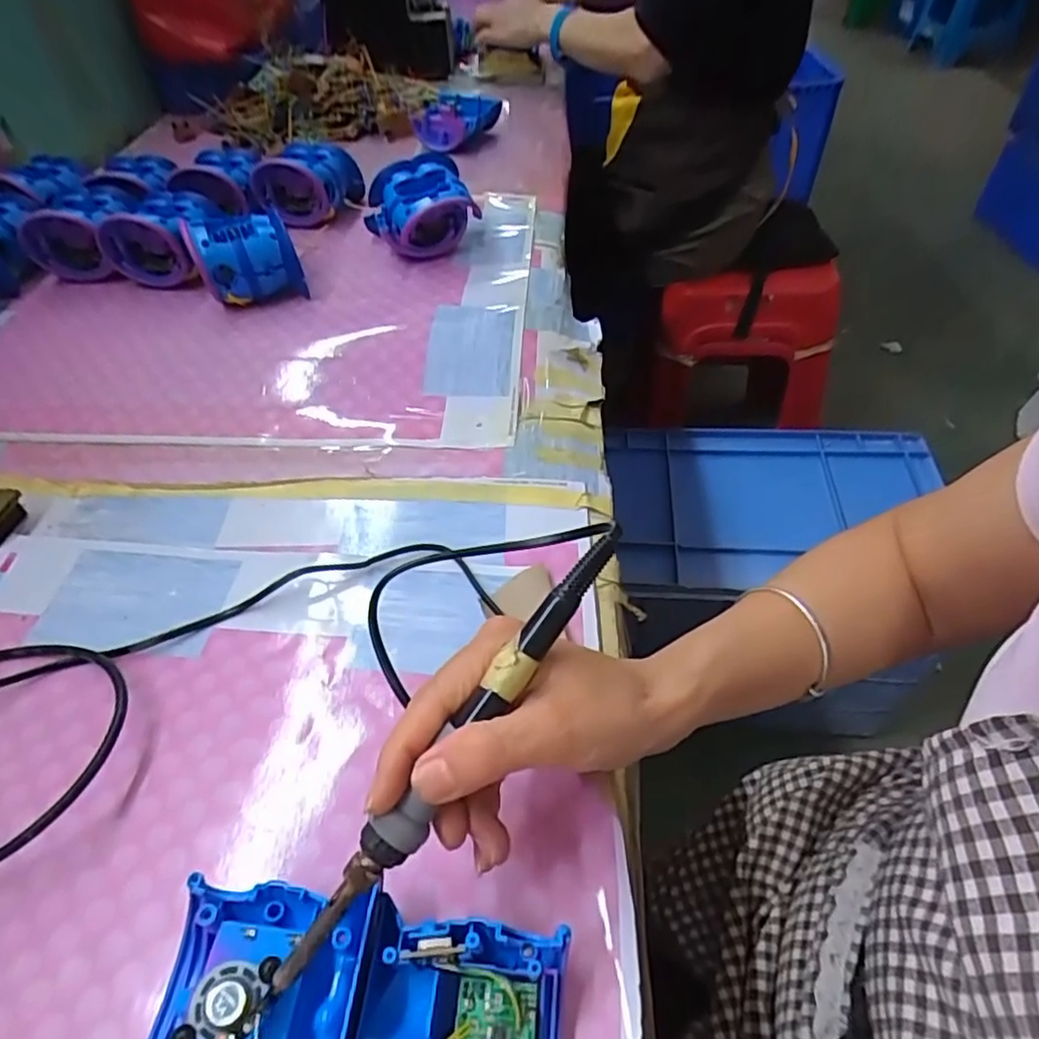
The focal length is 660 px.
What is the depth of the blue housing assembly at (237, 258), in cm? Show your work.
Edges: (181, 222), (309, 296)
Physical size ≈ 13.2 cm
Size in the image = √((309 - 181)² + (296 - 222)²) = 148 px
Depth = focal length × physical size / size in the image = 660 × 13.2 / 148 = 58.9 cm
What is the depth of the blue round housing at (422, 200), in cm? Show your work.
Edges: (373, 234), (464, 183)
Physical size ≈ 10.2 cm
Size in the image = √((464 - 373)² + (234 - 183)²) = 104 px
Depth = focal length × physical size / size in the image = 660 × 10.2 / 104 = 64.7 cm
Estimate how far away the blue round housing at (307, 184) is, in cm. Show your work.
Edges: (250, 184), (365, 184)
Physical size ≈ 12.0 cm
Size in the image = 365 - 250 = 115 px
Depth = focal length × physical size / size in the image = 660 × 12.0 / 115 = 68.9 cm
